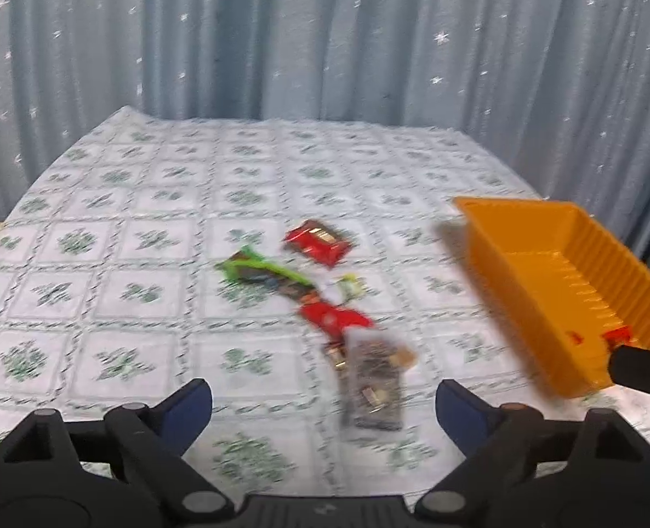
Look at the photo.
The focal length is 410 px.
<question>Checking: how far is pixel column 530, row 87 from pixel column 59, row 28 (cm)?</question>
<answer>about 114 cm</answer>
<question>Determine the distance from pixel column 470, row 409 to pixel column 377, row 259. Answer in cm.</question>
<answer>about 34 cm</answer>
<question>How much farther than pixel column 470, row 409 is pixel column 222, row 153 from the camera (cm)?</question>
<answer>about 53 cm</answer>
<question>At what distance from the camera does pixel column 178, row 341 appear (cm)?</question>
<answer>about 32 cm</answer>
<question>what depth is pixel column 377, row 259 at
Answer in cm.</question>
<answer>about 44 cm</answer>
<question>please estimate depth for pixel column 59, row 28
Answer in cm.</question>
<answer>about 62 cm</answer>
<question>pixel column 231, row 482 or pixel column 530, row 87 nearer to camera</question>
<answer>pixel column 231, row 482</answer>
